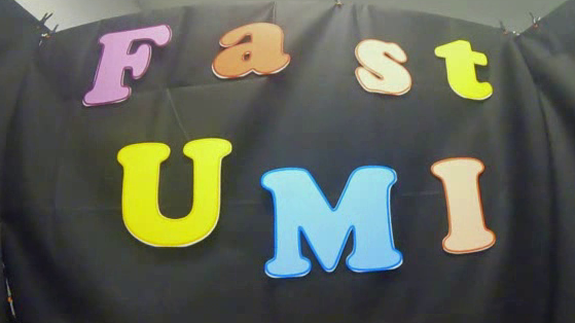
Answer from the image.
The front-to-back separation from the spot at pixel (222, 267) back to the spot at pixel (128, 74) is 19.2cm.
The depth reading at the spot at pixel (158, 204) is 81.2cm.
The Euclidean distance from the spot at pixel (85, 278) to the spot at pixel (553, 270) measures 135.8cm.
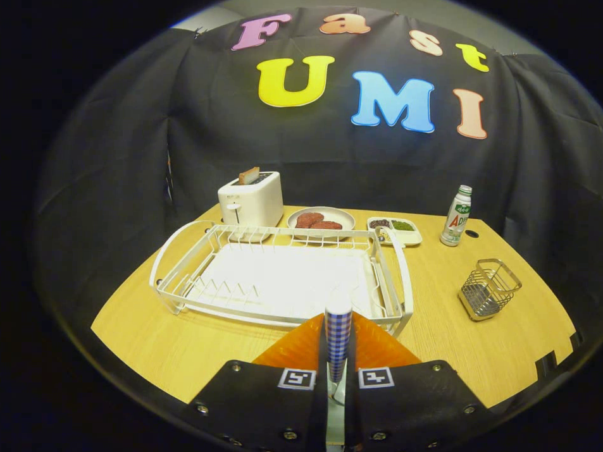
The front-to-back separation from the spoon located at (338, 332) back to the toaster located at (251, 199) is 39.1cm.
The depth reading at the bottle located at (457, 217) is 43.2cm.
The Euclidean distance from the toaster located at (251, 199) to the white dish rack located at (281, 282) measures 23.1cm.
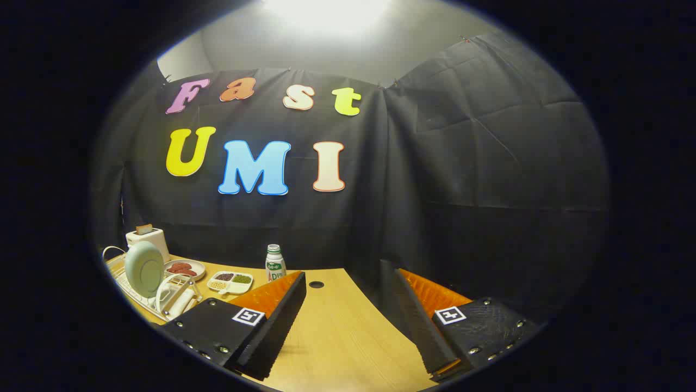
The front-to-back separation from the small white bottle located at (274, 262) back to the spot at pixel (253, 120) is 29.8cm.
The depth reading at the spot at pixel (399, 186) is 88.2cm.
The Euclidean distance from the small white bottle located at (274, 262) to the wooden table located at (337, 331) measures 27.4cm.
